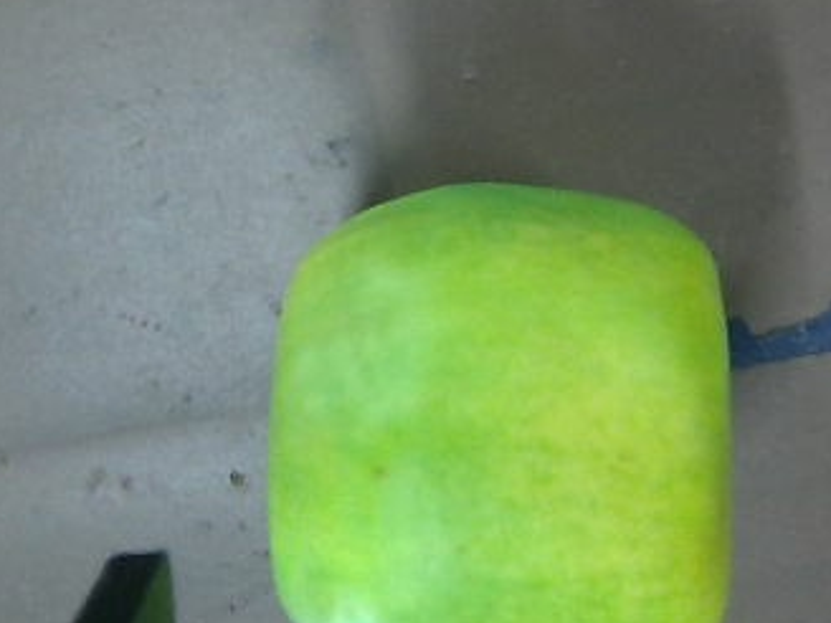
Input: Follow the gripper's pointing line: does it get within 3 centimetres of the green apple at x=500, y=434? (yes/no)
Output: Yes
